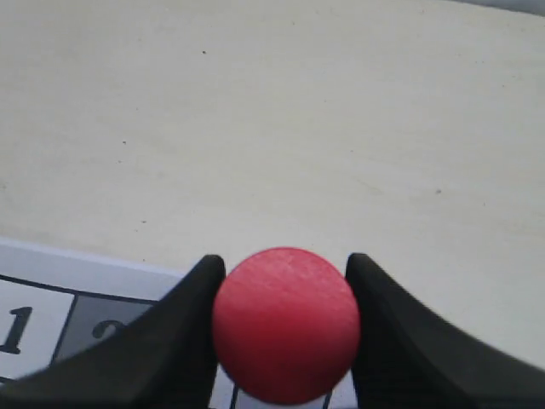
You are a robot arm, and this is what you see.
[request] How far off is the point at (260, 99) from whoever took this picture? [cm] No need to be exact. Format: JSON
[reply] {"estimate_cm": 27}
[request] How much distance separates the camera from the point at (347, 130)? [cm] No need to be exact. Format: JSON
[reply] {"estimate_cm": 27}
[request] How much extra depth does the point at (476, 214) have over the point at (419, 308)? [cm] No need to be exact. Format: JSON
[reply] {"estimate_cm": 16}
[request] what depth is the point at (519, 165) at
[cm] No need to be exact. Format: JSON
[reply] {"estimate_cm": 26}
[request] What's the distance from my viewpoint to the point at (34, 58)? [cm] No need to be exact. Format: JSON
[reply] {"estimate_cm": 28}
